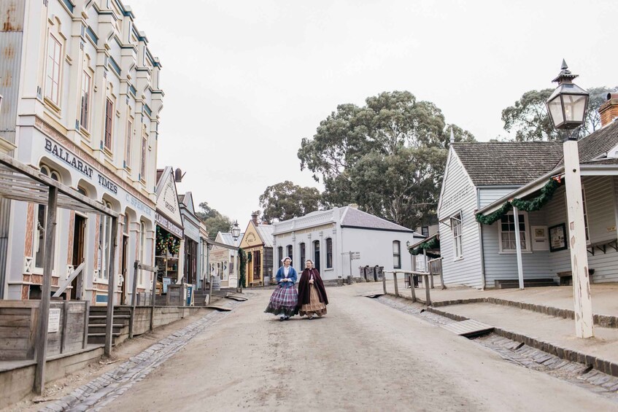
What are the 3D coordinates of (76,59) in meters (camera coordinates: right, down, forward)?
(-5.30, -3.35, 14.05)

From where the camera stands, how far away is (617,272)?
16.7 m

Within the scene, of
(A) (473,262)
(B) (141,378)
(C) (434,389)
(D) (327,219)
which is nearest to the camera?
(C) (434,389)

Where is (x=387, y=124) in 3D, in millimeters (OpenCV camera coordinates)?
(6523, -6765, 50906)

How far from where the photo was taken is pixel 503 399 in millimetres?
6520

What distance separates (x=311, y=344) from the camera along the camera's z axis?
10.7 meters

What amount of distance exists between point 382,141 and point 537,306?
39.0 m

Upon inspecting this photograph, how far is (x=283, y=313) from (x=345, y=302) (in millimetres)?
5772

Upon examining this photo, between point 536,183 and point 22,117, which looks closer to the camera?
point 22,117

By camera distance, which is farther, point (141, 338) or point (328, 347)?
point (141, 338)

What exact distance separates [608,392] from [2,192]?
26.9 feet

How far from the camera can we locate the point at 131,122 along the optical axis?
1930 cm

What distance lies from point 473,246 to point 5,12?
671 inches

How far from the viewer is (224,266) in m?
52.8

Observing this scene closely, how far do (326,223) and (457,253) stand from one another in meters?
17.7

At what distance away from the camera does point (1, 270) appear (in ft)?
36.2

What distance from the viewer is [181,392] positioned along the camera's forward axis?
761 centimetres

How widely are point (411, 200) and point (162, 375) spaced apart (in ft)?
140

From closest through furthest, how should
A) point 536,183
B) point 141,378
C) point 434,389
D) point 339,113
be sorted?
point 434,389
point 141,378
point 536,183
point 339,113

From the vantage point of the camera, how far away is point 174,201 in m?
26.3

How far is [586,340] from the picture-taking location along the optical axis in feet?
30.4

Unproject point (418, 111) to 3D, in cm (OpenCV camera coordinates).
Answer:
(893, -774, 5019)
